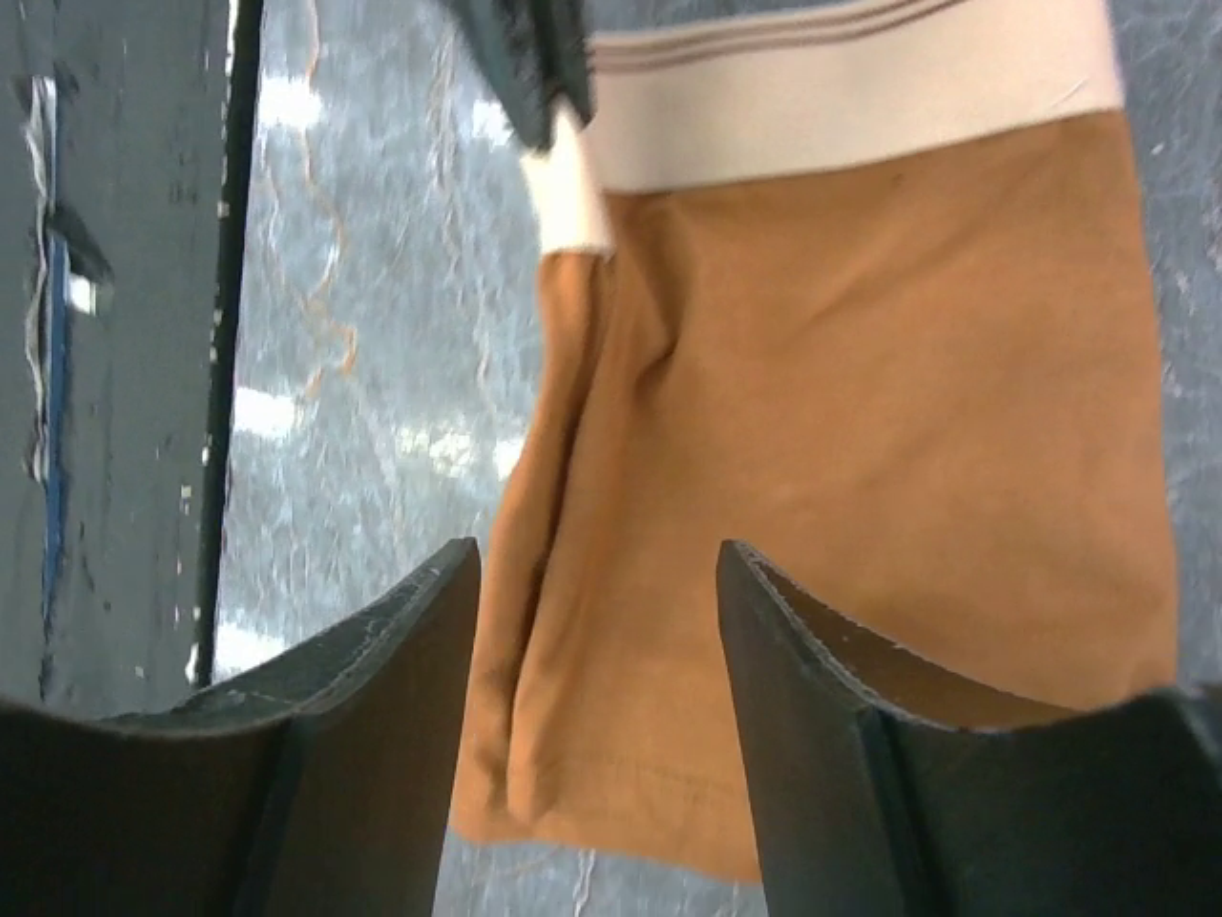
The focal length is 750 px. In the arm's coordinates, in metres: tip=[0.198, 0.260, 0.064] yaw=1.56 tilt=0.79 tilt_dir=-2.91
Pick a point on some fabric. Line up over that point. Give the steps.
Fabric: at (846, 300)
Where the gripper would land: (642, 522)
Offset right in the picture ~ 0.048 m
Offset up in the picture ~ 0.055 m
Picture right, in the arm's axes = (cos(yaw), sin(yaw)) = (cos(1.56), sin(1.56)) = (0.011, 1.000)
Picture up, in the arm's axes = (-sin(yaw), cos(yaw)) = (-1.000, 0.011)
Move = offset right * picture right + offset up * picture up = 0.048 * (0.011, 1.000) + 0.055 * (-1.000, 0.011) = (-0.054, 0.049) m
New position = tip + move = (0.198, 0.260) + (-0.054, 0.049) = (0.144, 0.309) m
Distance to move = sqrt((-0.054)**2 + 0.049**2) = 0.073 m
Lined up before the move (within 0.02 m)? 0.073 >= 0.02, so no
